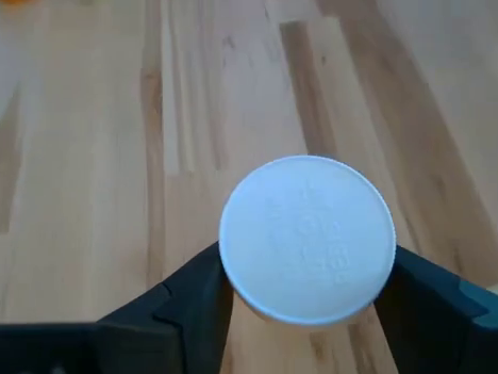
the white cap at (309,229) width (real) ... 42 millimeters
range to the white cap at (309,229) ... 83 millimeters
